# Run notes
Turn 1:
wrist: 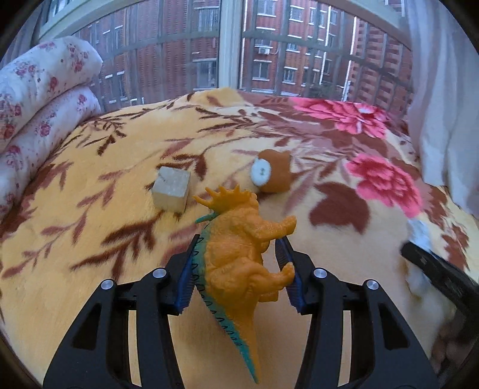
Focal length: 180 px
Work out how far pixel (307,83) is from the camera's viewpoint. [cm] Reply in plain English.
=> Maybe 55.8 centimetres.
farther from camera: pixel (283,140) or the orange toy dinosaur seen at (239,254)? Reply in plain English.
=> Pixel (283,140) is deeper.
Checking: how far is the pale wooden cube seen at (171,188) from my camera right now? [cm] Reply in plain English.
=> Roughly 17.4 centimetres.
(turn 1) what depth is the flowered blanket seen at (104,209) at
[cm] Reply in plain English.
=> I'd estimate 17.9 centimetres.
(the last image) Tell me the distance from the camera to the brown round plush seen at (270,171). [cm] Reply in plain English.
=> It's about 21.3 centimetres away.
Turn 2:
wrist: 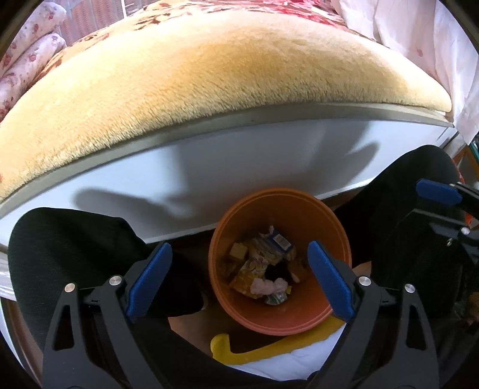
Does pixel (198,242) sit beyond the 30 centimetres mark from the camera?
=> Yep
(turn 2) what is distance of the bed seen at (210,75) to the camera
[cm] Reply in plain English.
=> It's 9.2 centimetres away.
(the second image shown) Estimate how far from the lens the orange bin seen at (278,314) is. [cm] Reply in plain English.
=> I'd estimate 29.8 centimetres.
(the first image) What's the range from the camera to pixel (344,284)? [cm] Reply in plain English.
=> 6.7 centimetres.
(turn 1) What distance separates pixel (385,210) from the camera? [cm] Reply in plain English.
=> 21.5 centimetres, roughly.
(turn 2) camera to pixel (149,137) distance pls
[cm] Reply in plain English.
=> Approximately 12.0 centimetres.
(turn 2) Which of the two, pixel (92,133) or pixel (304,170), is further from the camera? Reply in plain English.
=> Pixel (304,170), it's more distant.
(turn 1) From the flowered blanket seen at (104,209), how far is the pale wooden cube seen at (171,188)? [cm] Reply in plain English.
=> Close to 10.0 centimetres.
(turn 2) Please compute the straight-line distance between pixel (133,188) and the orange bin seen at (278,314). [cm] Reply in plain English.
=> ~33.6 centimetres
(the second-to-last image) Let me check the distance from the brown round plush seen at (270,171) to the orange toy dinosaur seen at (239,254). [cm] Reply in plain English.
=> approx 14.6 centimetres
